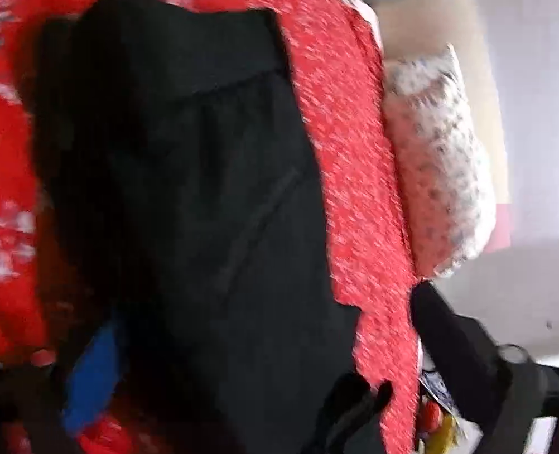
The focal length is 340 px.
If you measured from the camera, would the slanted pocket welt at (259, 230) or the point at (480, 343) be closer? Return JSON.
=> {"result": "point at (480, 343)"}
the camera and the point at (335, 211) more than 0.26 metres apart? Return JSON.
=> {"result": true}
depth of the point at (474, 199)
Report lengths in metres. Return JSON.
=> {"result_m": 1.117}
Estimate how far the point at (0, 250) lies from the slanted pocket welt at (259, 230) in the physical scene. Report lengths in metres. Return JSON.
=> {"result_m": 0.120}
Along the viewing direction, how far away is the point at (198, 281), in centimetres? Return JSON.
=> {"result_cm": 12.5}
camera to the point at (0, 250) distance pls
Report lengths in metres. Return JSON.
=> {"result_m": 0.069}
